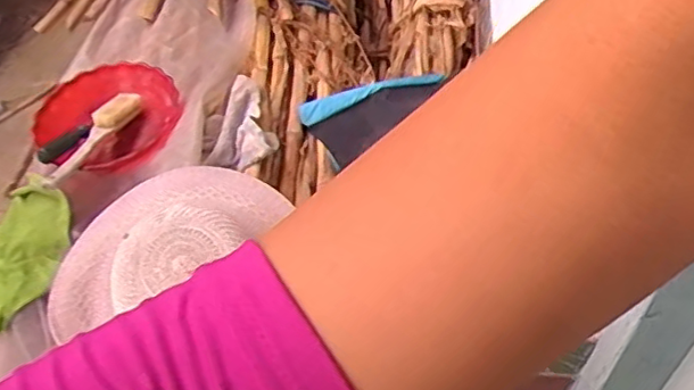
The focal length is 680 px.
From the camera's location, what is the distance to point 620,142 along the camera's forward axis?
0.152 meters

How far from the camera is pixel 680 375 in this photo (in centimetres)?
58.8

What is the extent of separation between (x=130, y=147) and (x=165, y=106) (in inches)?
3.19

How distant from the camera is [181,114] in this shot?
0.955m

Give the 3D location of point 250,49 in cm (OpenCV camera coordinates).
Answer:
(-16.1, -24.3, 113.5)

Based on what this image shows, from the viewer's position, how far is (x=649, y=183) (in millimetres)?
153

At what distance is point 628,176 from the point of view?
0.153 metres

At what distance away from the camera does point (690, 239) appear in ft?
0.566

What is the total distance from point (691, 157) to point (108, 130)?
92.6 cm

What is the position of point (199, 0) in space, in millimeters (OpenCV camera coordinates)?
(-284, -375, 1308)

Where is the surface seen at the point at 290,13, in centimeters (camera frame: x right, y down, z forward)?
(-9.5, -30.6, 114.1)

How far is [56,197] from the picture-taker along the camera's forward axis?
2.976 feet

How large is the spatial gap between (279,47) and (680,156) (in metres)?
1.001

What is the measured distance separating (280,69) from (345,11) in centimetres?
21.5

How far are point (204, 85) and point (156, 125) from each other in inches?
3.61

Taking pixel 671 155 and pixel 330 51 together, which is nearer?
pixel 671 155

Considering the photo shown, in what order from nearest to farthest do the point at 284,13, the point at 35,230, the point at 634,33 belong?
the point at 634,33 < the point at 35,230 < the point at 284,13

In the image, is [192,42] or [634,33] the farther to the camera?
[192,42]

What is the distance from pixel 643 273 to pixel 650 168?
0.111 ft

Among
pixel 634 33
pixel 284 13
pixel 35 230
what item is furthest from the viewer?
pixel 284 13

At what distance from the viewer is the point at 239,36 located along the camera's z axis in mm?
1161

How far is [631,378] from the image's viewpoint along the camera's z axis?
0.611 m
